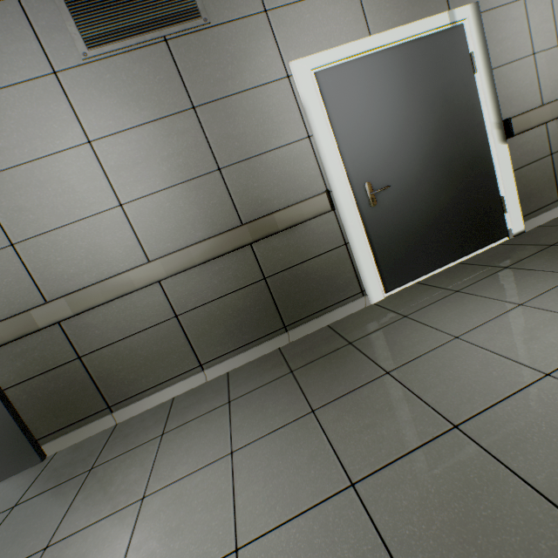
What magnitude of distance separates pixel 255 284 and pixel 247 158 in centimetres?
106

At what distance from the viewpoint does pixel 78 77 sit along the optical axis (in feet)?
6.58

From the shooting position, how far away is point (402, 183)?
2.60m

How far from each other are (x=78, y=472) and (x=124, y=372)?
694 millimetres

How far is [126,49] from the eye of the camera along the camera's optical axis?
6.70ft

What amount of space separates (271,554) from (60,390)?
7.05 feet

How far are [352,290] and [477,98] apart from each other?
2165 mm

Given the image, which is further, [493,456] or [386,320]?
[386,320]

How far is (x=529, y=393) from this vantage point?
3.94 ft

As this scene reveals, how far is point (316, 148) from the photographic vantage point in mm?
2412

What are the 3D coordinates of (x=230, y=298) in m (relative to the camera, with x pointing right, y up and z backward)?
(-0.42, -0.17, -2.43)

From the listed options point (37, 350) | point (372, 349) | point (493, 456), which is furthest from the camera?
point (37, 350)

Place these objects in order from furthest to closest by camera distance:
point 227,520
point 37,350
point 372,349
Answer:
point 37,350, point 372,349, point 227,520

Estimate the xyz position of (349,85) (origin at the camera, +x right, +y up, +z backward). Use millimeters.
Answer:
(598, 1654, -2379)

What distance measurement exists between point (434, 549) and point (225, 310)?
1928 mm

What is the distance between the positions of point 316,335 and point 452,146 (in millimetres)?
2205

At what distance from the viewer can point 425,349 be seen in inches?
68.7

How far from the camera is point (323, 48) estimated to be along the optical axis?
231cm

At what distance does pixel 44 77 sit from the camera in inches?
77.4

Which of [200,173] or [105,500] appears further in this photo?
[200,173]

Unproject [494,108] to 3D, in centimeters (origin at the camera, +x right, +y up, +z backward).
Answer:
(207, 163, -267)

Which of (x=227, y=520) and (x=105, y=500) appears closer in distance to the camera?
(x=227, y=520)

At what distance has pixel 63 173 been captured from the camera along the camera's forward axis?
2062mm
